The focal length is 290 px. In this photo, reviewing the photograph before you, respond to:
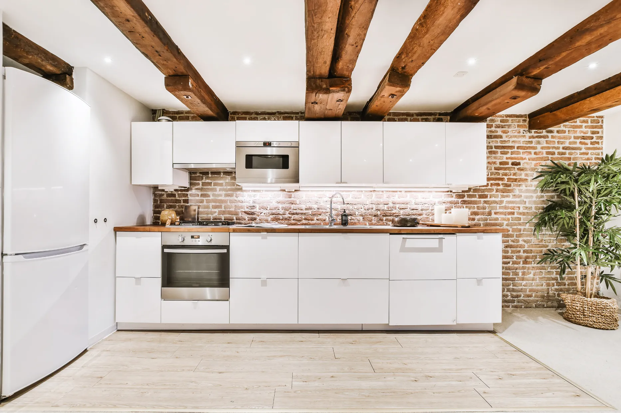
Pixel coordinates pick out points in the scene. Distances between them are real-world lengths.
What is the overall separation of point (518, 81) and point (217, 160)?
2881mm

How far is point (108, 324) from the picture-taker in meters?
2.70

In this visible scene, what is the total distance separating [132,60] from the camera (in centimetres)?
232

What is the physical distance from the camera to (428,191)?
3.50 metres

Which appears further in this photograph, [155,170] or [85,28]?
[155,170]

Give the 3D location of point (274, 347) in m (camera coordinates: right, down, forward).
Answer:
(-0.31, 1.21, 2.47)

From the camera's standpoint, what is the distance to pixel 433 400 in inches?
70.7

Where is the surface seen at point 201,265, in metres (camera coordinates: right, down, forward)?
(-1.05, 0.57, 2.79)

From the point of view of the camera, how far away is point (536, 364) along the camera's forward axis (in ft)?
7.25

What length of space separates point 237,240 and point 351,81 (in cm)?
175

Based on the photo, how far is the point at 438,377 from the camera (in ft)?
6.69

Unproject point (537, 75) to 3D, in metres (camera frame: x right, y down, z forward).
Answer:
(1.82, -1.06, 2.32)

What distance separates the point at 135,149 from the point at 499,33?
3.38 meters

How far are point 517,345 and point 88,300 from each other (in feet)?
12.0

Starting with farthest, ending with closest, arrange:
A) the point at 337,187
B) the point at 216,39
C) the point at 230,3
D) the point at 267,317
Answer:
the point at 337,187 > the point at 267,317 > the point at 216,39 > the point at 230,3

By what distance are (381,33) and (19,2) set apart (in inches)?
86.6

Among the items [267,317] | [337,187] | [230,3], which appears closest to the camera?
[230,3]

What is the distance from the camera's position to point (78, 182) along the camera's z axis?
2.20 meters

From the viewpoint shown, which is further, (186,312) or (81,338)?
(186,312)

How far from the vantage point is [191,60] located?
2.34 m

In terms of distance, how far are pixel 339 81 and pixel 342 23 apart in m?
0.62

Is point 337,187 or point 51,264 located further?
point 337,187

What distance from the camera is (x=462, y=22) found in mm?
1841
